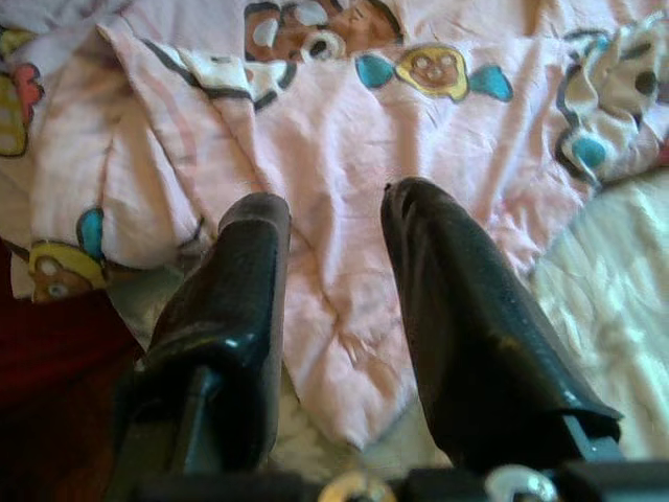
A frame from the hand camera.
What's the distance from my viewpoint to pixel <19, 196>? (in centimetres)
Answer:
33.4 cm
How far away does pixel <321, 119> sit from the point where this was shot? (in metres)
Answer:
0.334 m
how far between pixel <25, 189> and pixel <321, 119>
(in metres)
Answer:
0.243 m
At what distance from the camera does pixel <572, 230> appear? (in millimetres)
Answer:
340 mm
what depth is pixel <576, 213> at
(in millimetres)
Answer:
330 mm
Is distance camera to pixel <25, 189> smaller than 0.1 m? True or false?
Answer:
false
